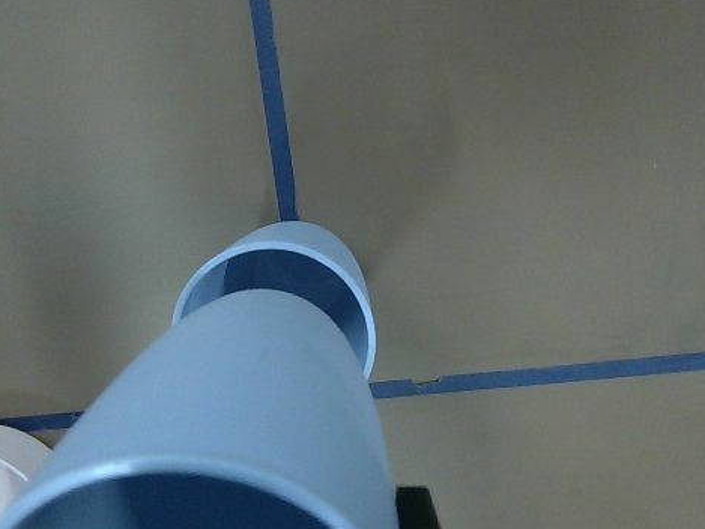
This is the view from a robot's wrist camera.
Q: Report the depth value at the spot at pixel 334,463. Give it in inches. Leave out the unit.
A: 5.0
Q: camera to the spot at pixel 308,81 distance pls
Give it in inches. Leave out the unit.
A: 13.4
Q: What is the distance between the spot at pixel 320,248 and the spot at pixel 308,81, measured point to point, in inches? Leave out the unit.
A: 3.8
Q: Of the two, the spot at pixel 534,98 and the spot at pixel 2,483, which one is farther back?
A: spot at pixel 2,483
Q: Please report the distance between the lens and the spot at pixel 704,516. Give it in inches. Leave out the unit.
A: 15.2
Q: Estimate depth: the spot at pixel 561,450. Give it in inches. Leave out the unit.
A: 15.0
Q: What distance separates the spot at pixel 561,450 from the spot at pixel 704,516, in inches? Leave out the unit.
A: 3.5
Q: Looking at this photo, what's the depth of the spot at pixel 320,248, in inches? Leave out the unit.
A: 11.4
